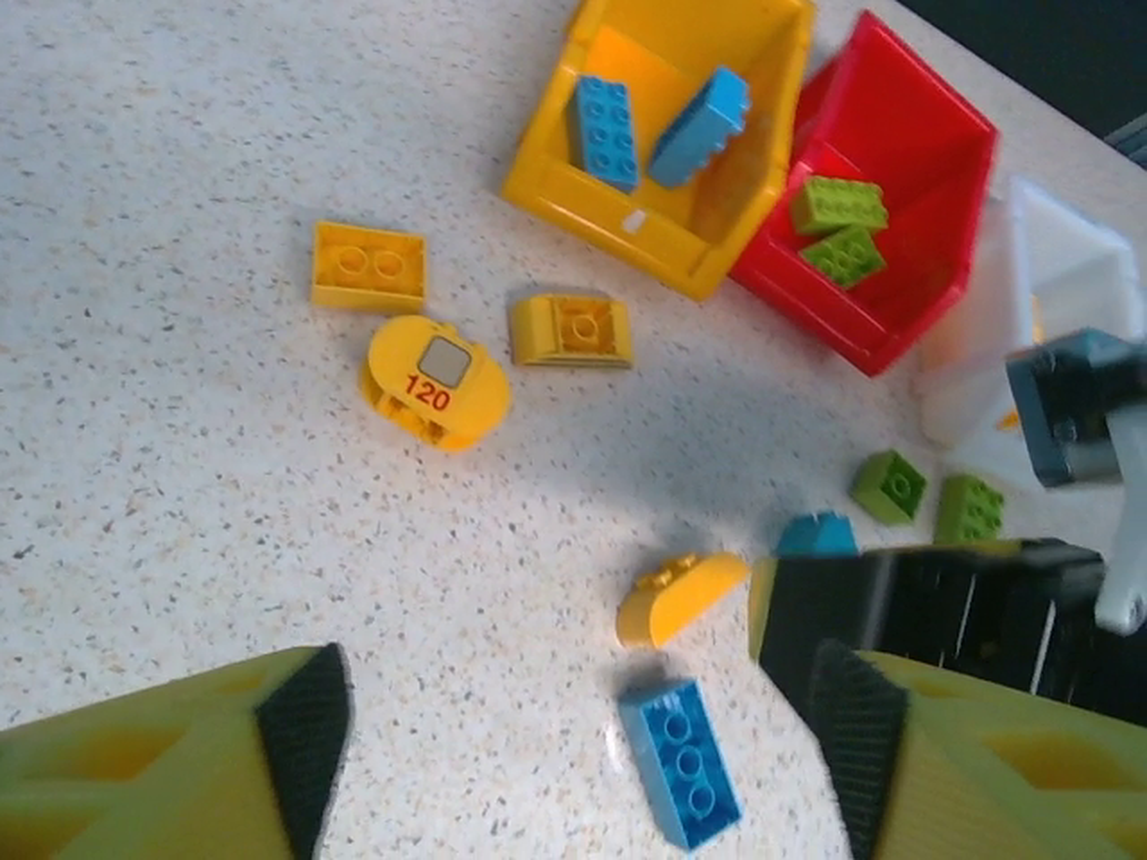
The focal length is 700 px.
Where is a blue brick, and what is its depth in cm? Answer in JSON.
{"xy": [681, 762], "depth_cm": 31.1}
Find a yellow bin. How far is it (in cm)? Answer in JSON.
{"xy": [538, 171], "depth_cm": 32.9}
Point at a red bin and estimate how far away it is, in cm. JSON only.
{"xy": [932, 126], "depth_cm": 44.1}
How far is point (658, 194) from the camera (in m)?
0.405
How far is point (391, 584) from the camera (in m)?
0.293
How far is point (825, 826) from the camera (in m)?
0.348
